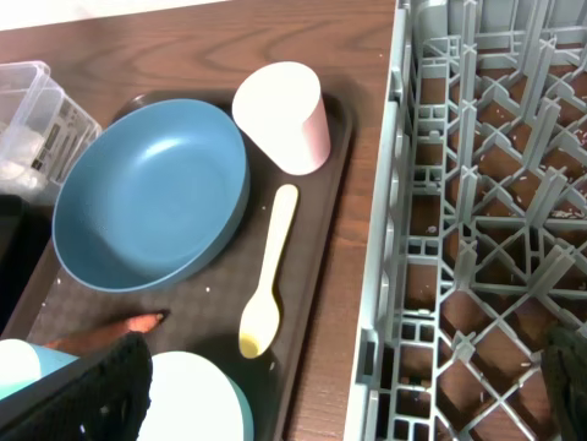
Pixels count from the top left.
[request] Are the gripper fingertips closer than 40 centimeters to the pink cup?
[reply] yep
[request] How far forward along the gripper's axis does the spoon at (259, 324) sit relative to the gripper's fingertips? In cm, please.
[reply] About 19.3 centimeters along the axis.
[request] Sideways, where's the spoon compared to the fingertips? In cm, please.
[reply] Roughly 6.7 centimeters to the left for the spoon.
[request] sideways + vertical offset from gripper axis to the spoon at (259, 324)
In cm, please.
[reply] You'd move 6.7 centimeters to the left and 14.6 centimeters down.
